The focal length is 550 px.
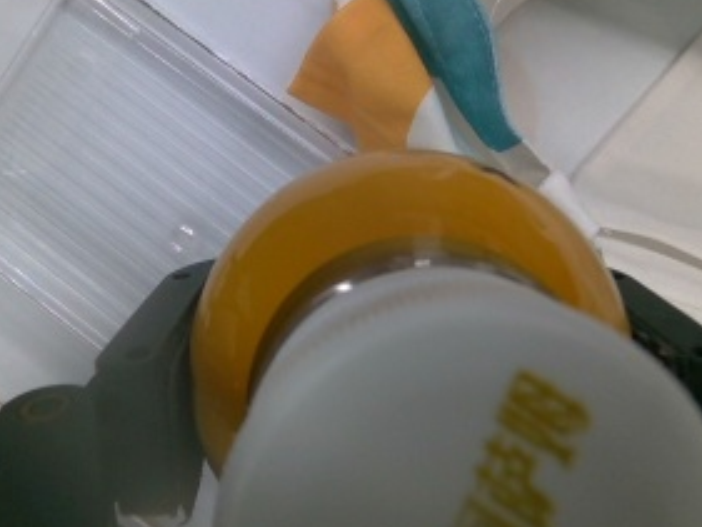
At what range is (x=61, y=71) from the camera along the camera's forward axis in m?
0.273

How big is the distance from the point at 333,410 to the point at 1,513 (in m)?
0.038

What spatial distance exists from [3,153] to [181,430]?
0.260 m

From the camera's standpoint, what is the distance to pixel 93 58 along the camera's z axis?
0.890 feet

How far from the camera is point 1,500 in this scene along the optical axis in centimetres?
6.0

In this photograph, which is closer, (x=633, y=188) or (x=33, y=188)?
(x=633, y=188)

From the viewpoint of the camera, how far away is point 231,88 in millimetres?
267

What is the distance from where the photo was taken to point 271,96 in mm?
266

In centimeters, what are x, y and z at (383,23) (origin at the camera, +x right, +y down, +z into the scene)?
(1.1, -8.1, 18.4)

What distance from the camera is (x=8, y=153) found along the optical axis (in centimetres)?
27.8

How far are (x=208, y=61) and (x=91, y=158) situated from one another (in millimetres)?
78

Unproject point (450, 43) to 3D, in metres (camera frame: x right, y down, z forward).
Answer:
(0.034, -0.075, 0.185)

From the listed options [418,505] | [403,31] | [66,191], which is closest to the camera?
[418,505]

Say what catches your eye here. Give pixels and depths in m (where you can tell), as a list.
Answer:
- tray (66, 173): 0.276 m
- teal strap (450, 38): 0.184 m
- white cap (475, 423): 0.059 m
- orange bottle (400, 241)

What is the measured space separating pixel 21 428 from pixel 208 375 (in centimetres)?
2.8

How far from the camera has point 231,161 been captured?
0.882ft

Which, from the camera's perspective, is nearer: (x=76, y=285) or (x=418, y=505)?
(x=418, y=505)

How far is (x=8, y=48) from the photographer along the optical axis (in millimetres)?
275
